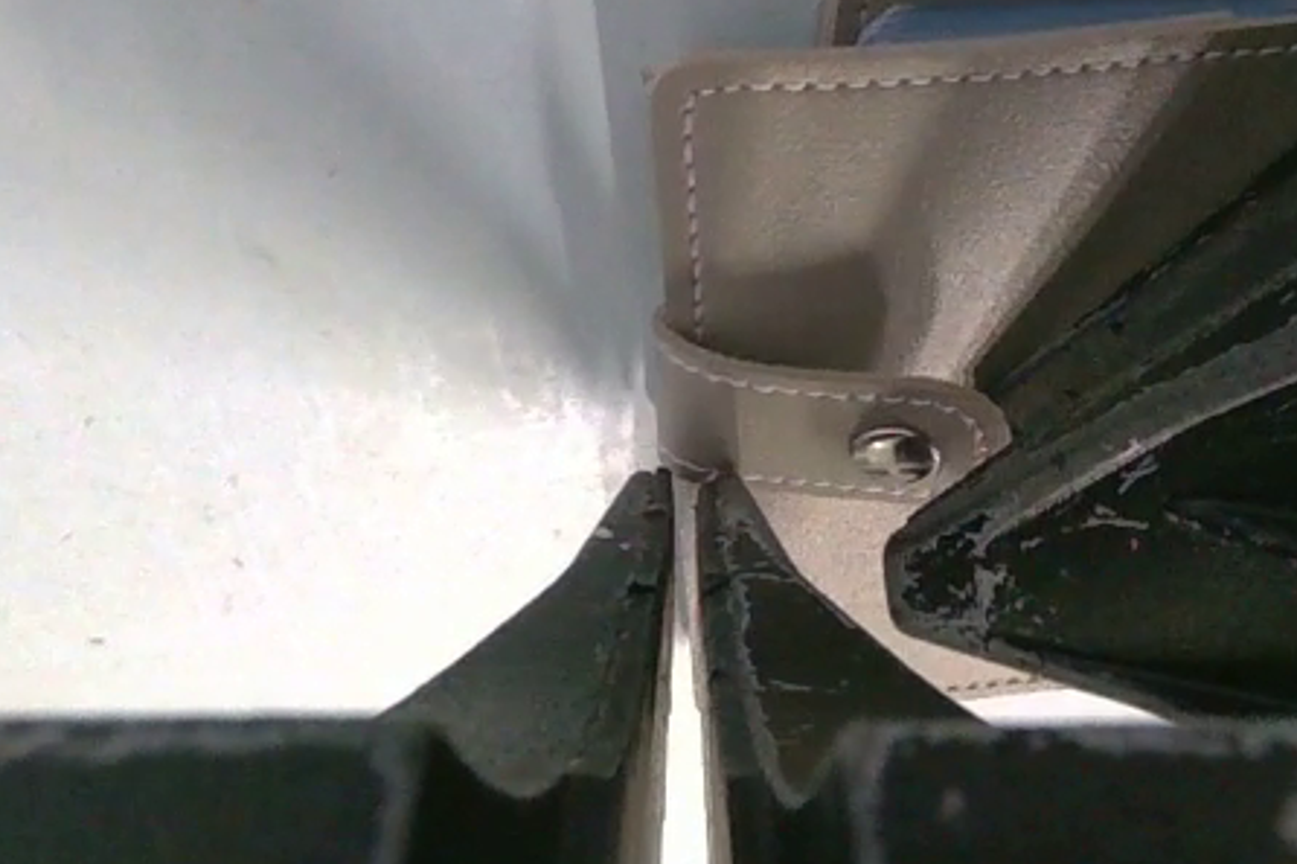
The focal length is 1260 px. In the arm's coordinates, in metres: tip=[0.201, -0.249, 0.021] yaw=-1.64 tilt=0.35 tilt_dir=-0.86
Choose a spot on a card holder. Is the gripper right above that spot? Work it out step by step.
Card holder: at (1059, 82)
Where the gripper would land: (657, 435)
Gap right in the image ≈ 0.036 m
Gap up in the image ≈ 0.053 m
Image right, in the arm's axes = (cos(yaw), sin(yaw)) = (cos(-1.64), sin(-1.64)) = (-0.069, -0.998)
Image up, in the arm's axes = (-sin(yaw), cos(yaw)) = (0.998, -0.069)
Move = gap right · image right + gap up · image up = 0.036 · (-0.069, -0.998) + 0.053 · (0.998, -0.069) = (0.050, -0.040) m
New position = tip + move = (0.201, -0.249) + (0.050, -0.040) = (0.251, -0.289) m
Length of the move = √(0.050² + (-0.040)²) = 0.064 m
Lined up (within 0.02 m)? 0.064 ≥ 0.02, so no
